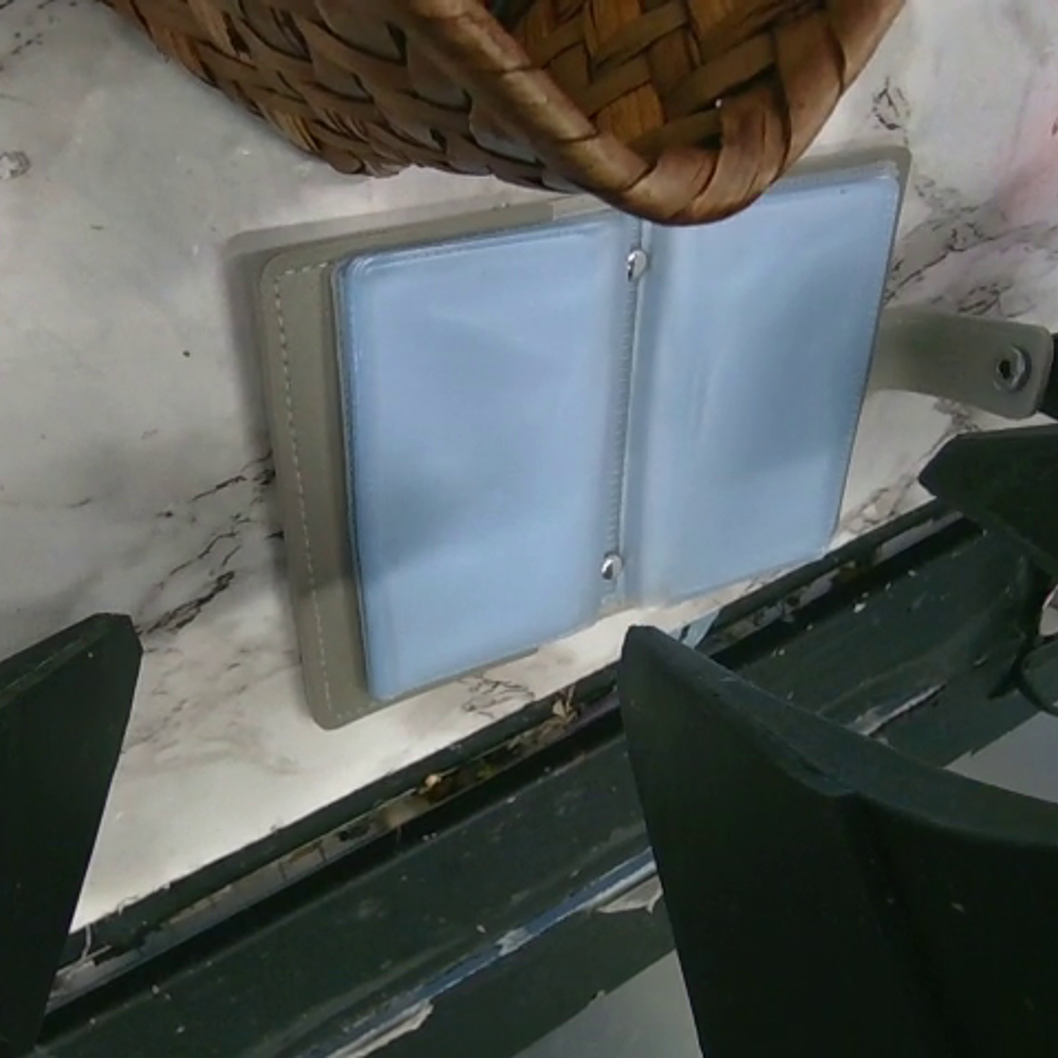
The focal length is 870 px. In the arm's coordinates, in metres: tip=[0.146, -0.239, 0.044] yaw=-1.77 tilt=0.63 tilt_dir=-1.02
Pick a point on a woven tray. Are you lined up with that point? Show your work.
Woven tray: at (666, 109)
Going straight down, the gripper lands at: (307, 580)
Offset right in the image ~ 0.024 m
Offset up in the image ~ 0.083 m
Image right, in the arm's axes = (cos(yaw), sin(yaw)) = (cos(-1.77), sin(-1.77)) = (-0.198, -0.980)
Image up, in the arm's axes = (-sin(yaw), cos(yaw)) = (0.980, -0.198)
Move = offset right * image right + offset up * image up = 0.024 * (-0.198, -0.980) + 0.083 * (0.980, -0.198) = (0.077, -0.040) m
Target = tip + move = (0.146, -0.239) + (0.077, -0.040) = (0.223, -0.279) m
Length of the move = sqrt(0.077**2 + (-0.040)**2) = 0.087 m
Lined up (within 0.02 m)? 0.087 >= 0.02, so no
